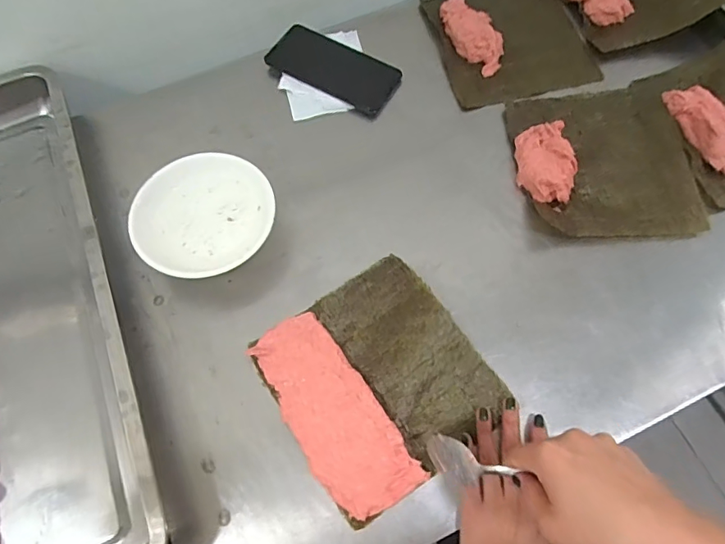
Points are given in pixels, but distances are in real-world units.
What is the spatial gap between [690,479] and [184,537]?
119.1 cm

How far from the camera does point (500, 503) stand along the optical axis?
0.41 meters

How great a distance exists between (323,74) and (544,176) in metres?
0.31

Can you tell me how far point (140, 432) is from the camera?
0.41 metres

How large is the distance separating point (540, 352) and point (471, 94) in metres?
0.33

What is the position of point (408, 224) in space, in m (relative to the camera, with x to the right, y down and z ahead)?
(0.051, -0.053, 0.547)

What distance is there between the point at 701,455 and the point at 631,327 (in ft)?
3.08

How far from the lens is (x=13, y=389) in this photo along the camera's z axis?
47.8cm

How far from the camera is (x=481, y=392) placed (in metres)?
0.47

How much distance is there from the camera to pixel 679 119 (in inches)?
22.52

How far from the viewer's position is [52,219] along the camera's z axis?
543 mm

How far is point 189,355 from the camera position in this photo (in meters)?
0.49

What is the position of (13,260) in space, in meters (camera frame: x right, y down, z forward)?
(-0.378, -0.012, 0.534)

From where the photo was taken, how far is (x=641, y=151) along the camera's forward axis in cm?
56.1

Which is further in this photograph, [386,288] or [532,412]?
[386,288]

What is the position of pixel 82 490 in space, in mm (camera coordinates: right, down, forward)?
(-249, 194, 438)

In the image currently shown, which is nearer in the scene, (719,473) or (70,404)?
(70,404)

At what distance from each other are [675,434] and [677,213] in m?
0.90

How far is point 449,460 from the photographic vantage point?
0.39m

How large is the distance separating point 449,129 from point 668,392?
1.193ft

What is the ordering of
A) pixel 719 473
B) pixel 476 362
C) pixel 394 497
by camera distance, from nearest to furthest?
pixel 394 497 → pixel 476 362 → pixel 719 473

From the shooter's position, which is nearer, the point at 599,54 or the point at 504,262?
the point at 504,262

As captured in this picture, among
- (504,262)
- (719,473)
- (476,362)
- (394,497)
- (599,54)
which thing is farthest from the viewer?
(719,473)
